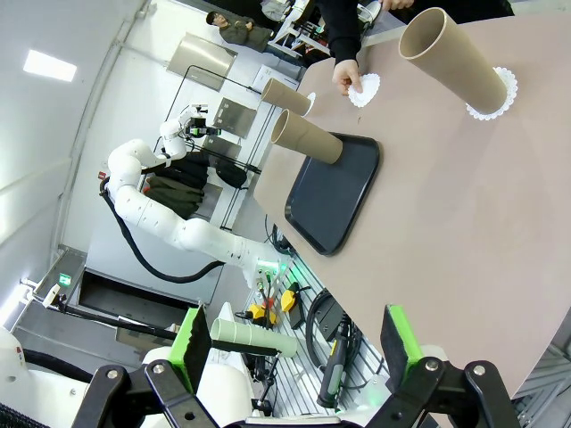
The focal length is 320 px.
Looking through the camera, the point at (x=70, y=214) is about 401.0 cm away.
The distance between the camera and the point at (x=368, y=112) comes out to 69.7 cm.
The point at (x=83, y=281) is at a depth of 474.3 cm.
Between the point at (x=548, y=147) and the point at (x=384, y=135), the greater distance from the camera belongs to the point at (x=384, y=135).
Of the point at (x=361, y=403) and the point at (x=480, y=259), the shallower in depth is the point at (x=480, y=259).
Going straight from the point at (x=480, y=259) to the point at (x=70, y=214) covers 500.4 cm.
